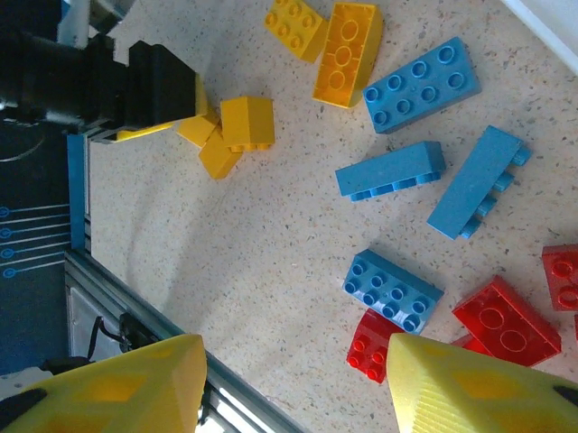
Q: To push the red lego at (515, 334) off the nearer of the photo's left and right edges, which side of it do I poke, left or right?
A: Left.
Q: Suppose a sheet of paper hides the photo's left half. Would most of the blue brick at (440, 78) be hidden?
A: No.
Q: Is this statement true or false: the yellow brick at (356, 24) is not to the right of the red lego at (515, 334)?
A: True.
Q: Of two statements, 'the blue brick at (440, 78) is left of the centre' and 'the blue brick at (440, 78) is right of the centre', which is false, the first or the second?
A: The first.
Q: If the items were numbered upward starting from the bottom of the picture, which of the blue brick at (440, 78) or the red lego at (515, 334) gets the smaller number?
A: The red lego.
